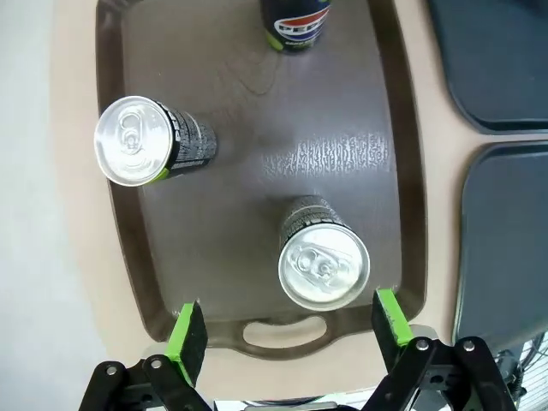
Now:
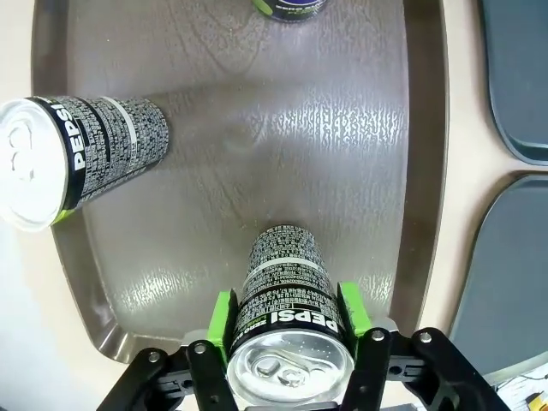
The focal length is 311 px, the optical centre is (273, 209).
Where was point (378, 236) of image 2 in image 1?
[380, 206]
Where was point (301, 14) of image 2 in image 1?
[303, 47]
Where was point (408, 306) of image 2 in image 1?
[414, 264]
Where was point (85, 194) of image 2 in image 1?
[177, 161]
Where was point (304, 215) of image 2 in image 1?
[321, 194]
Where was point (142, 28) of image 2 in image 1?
[187, 64]
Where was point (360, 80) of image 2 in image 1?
[350, 89]
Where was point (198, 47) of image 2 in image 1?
[231, 76]
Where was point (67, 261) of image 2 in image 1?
[128, 252]
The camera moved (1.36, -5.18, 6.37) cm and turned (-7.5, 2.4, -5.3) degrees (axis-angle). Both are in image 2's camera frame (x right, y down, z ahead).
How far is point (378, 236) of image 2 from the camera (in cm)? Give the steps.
In image 1: (380, 206)
Lens distortion: small
Corrected for the turn = (380, 206) rotated by (7.5, -2.4, 5.3) degrees = (368, 175)
Disparity in y = 175 − 236 = -61 px
Pixels from centre = 175 − 209 = -34 px
Depth = (focal length × move down − pixels from centre × move ahead) ÷ disparity = (311 × (-5.18) − (-34) × 6.37) ÷ (-61) = (-1610.98 − (-216.58)) ÷ (-61) = -1394.4 ÷ (-61) = 22.9 cm
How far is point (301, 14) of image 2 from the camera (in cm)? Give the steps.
In image 1: (303, 47)
Lens distortion: too large to triangulate
Depth by eye ≈ 16.0 cm
